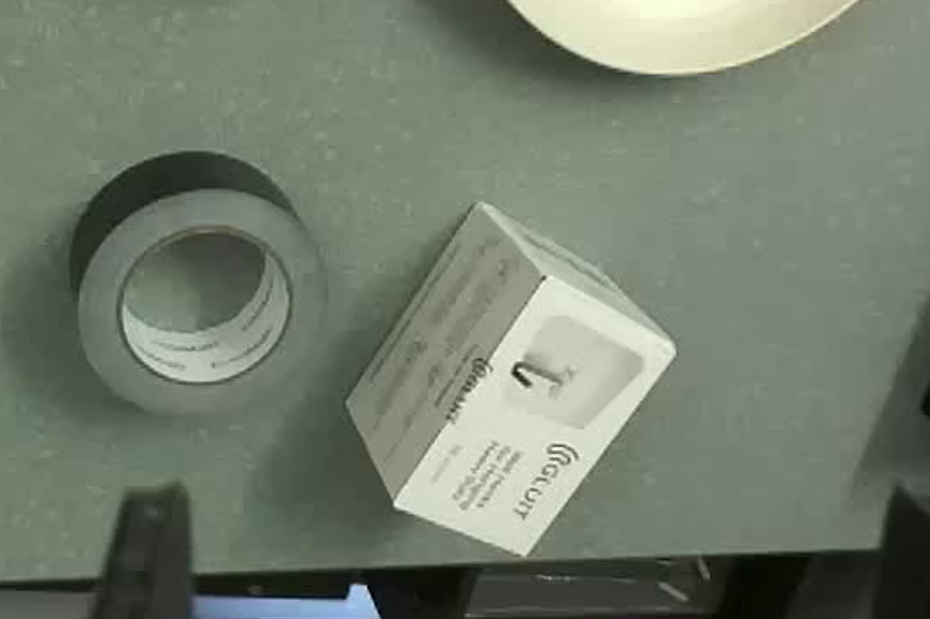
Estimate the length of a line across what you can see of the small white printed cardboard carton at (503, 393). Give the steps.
Physical size ≈ 12.3 cm
Edge pixels: (396, 324), (600, 456)
Apparent size = √((600 - 396)² + (456 - 324)²) = 243 px
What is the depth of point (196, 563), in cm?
73.4
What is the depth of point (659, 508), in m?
0.78
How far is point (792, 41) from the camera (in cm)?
60.4
